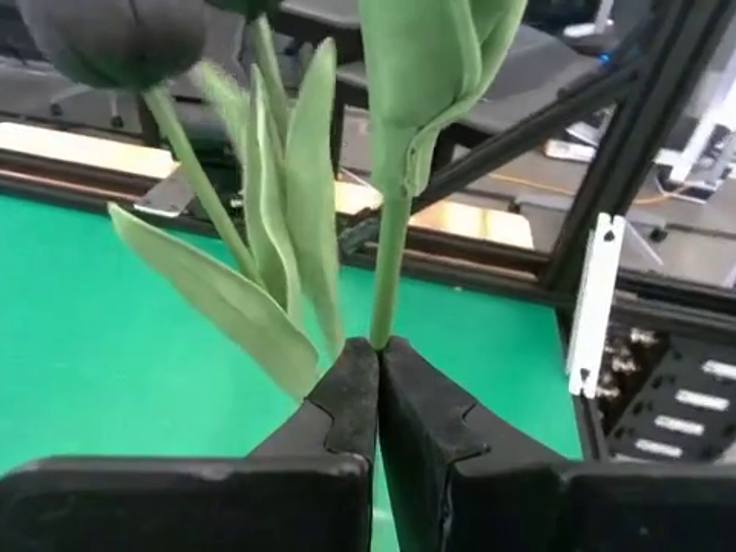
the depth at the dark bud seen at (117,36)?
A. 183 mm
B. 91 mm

B

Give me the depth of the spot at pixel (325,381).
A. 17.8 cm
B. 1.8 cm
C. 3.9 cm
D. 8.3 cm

D

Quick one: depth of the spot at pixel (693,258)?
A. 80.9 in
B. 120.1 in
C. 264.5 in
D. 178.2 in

A

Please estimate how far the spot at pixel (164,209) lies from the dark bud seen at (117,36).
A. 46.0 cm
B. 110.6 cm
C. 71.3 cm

A

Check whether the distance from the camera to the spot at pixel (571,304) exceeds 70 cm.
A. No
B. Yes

A

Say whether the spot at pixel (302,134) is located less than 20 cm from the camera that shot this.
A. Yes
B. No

A

